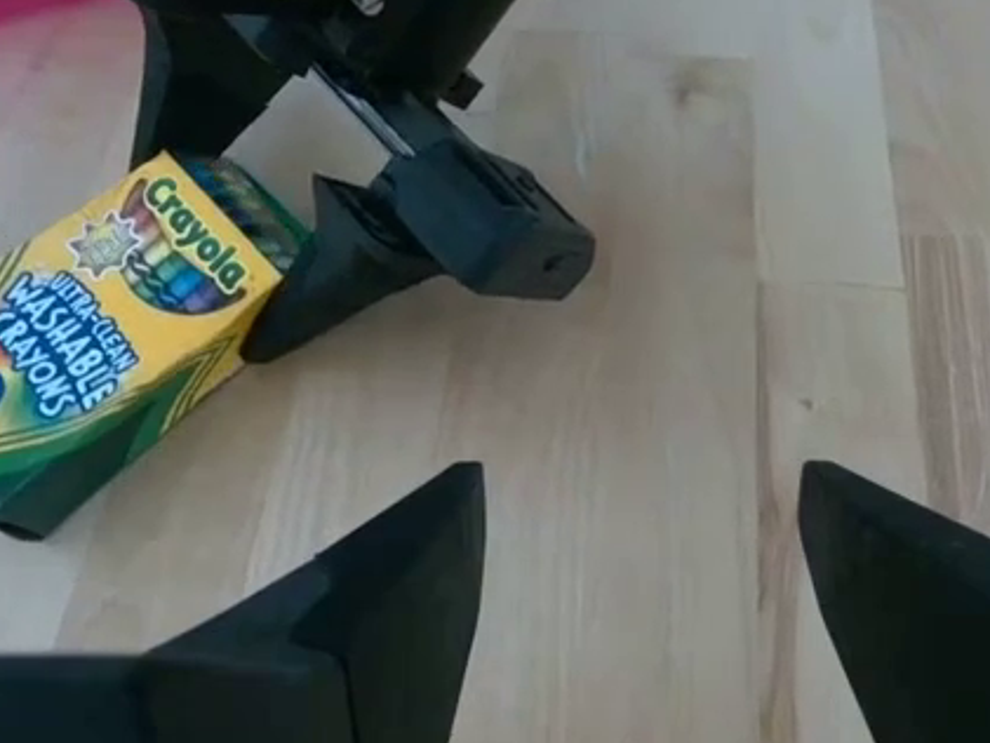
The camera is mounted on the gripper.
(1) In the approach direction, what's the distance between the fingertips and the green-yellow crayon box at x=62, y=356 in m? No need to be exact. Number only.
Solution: 0.10
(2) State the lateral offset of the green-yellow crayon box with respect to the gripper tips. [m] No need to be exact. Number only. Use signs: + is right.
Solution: -0.15
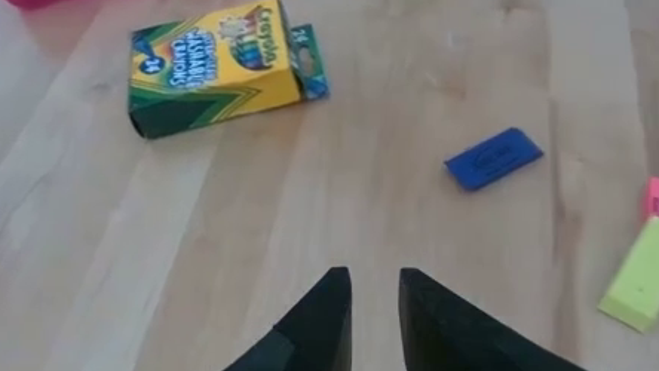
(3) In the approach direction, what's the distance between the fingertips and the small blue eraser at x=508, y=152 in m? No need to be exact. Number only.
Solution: 0.15
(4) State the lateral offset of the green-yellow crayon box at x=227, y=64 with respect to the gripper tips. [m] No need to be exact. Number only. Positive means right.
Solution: -0.07
